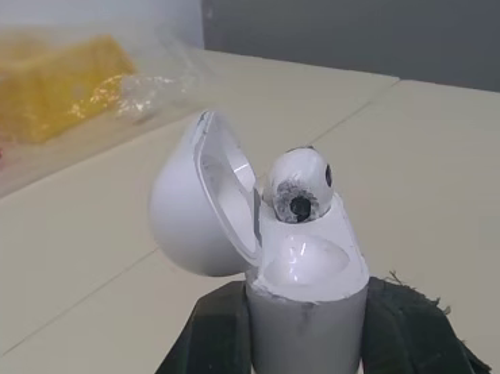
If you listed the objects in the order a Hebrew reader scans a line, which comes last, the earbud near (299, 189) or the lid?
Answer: the lid
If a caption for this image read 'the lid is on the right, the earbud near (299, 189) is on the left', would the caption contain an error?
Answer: yes
